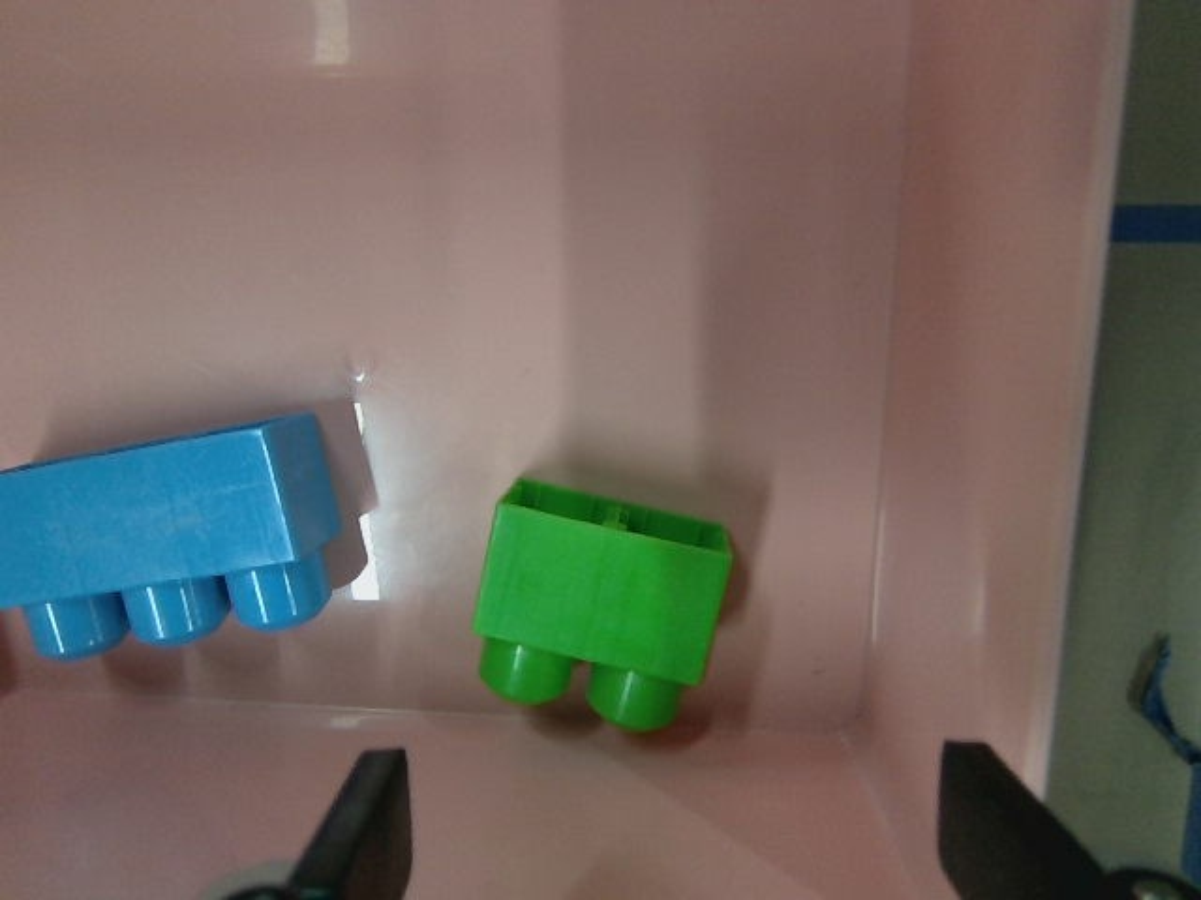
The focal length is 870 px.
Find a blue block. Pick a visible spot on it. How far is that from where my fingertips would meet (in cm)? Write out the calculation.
Where the fingertips would meet: at (670, 770), depth ≈ 16.0 cm
Blue block: at (143, 539), depth ≈ 23.4 cm
Forward = object depth - fingertip depth = 23.4 - 16.0 = 7.4 cm
Right of the fingertips ≈ -13.7 cm
Down from the fingertips ≈ -3.4 cm
Total distance = sqrt(forward^2 + right^2 + down^2) = sqrt(7.4^2 + (-13.7)^2 + (-3.4)^2) = 15.9 cm
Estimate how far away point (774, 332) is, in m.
0.245
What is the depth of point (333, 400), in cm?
25.7
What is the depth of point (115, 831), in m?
0.222
